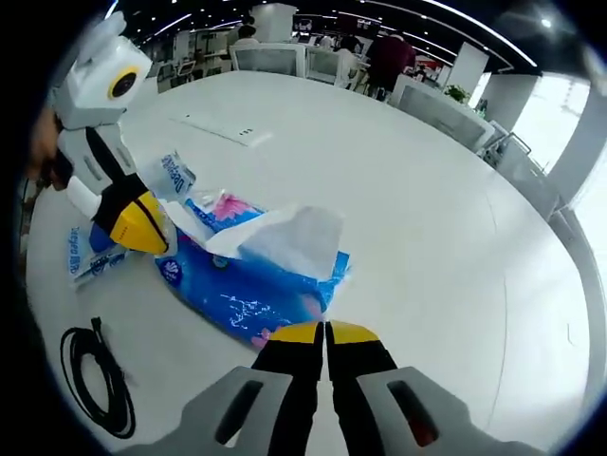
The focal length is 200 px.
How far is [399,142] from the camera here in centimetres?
41.6

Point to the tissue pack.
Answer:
[248, 290]

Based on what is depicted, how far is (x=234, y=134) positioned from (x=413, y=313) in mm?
379

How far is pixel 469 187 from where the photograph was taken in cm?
37.9

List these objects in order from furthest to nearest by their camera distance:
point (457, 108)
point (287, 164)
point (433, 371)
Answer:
point (457, 108)
point (287, 164)
point (433, 371)

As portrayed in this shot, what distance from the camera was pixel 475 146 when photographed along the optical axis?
59.5 cm

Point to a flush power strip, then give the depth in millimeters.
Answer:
(226, 133), 307 millimeters

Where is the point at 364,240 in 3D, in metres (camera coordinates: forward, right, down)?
(0.217, 0.050, 0.009)

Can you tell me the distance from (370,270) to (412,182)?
202 millimetres

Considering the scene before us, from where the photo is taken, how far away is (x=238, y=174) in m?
0.244

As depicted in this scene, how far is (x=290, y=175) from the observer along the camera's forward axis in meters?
0.260

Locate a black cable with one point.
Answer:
(95,380)

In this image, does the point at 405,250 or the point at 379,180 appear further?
the point at 379,180

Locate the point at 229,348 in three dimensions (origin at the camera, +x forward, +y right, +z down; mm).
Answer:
(128, -70, 91)

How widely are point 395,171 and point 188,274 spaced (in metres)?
0.338

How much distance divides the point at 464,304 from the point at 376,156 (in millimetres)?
284

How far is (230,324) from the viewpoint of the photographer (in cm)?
13.0

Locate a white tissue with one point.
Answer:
(294, 237)

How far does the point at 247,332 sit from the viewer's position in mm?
129

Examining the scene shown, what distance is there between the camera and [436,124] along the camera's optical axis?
2.047ft

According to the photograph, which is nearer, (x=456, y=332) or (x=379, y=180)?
(x=456, y=332)
